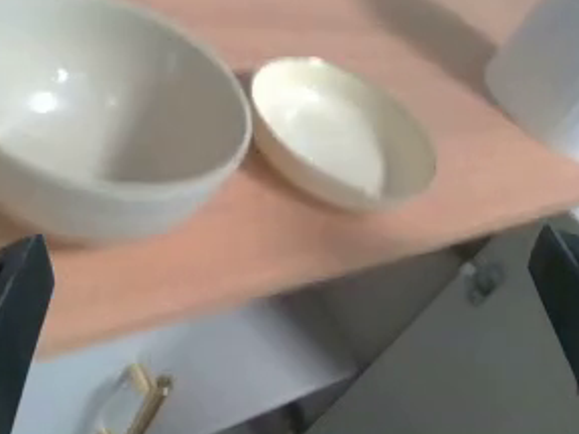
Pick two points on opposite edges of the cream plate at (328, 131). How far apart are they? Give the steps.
True size: about 13.6 cm
Endpoints: (250, 87), (425, 187)
Size in the image = sqrt((425 - 250)^2 + (187 - 87)^2) = 202 px
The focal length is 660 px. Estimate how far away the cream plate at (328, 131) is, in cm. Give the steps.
Depth = focal length * true size / size in the image = 660 * 13.6 / 202 = 44.4 cm
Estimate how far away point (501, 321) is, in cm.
67.3
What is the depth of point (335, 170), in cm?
44.3
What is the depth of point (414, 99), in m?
0.581
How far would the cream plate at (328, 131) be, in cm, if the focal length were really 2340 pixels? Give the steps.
Depth = focal length * true size / size in the image = 2340 * 13.6 / 202 = 157.5 cm
